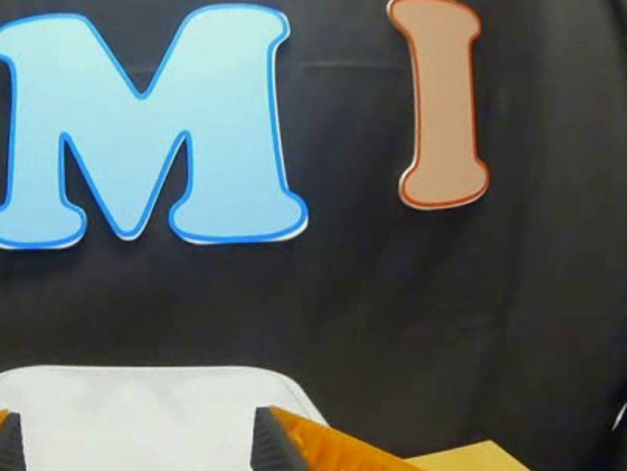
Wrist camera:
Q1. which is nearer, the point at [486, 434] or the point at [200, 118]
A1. point at [200, 118]

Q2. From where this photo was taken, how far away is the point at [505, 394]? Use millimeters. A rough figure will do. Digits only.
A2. 699

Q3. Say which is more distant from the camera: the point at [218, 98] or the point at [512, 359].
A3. point at [512, 359]

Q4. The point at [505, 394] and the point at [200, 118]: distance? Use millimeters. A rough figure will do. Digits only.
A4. 630

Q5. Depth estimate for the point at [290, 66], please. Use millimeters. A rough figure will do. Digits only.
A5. 517

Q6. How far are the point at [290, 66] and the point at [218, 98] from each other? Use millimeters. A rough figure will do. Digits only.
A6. 96

